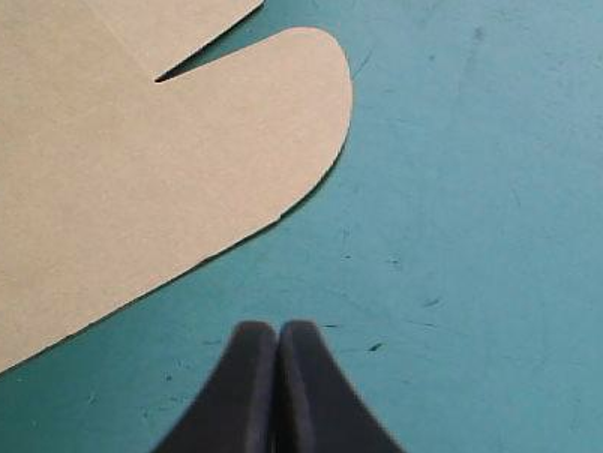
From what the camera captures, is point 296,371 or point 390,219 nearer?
point 296,371

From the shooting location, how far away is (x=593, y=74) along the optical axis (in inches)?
15.84

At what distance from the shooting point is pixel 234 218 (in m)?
0.319

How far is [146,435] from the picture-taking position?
0.260m

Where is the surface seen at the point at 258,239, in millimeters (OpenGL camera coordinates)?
(-18, -5, -315)

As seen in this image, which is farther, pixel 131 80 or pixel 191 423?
pixel 131 80

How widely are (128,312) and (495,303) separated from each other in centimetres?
14.7

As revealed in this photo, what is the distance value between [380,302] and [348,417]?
214 millimetres

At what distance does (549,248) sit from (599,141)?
7.8cm

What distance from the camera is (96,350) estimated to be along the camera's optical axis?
0.909 ft

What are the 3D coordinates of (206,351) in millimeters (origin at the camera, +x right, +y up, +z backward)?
(-36, -47, -281)

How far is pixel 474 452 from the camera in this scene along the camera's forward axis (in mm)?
270

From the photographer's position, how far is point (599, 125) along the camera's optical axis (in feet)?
1.242

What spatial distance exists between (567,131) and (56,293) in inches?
10.00

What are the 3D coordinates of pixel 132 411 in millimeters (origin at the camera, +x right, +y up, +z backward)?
(-60, -65, -265)

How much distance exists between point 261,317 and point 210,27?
179 millimetres

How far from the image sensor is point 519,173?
1.159ft

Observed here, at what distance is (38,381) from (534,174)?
23.5 cm

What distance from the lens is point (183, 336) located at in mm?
284

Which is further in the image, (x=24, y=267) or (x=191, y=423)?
(x=24, y=267)

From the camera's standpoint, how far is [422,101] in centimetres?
37.8

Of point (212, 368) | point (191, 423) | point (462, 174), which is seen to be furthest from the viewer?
point (462, 174)

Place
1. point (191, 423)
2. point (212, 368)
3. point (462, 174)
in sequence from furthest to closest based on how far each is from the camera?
point (462, 174) → point (212, 368) → point (191, 423)
